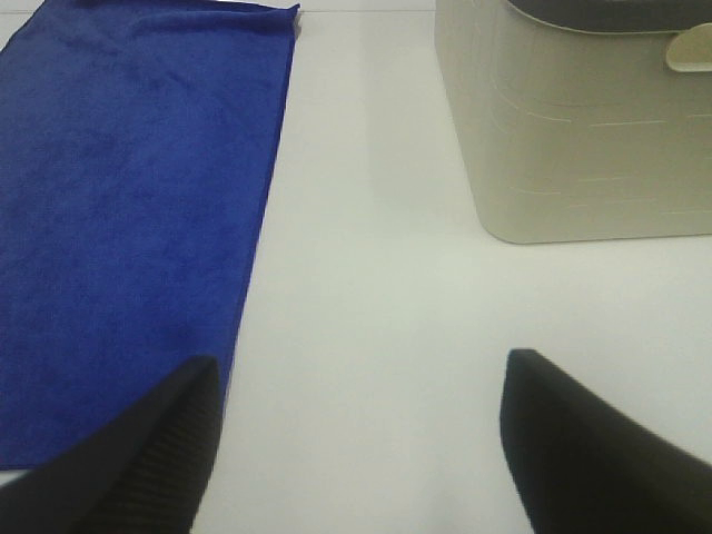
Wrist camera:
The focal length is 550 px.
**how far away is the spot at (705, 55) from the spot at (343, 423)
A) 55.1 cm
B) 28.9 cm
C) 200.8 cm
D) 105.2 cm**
B

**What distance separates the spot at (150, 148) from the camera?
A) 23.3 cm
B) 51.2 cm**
B

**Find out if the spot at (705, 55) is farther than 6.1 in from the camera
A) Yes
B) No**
A

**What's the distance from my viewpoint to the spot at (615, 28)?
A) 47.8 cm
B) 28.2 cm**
B

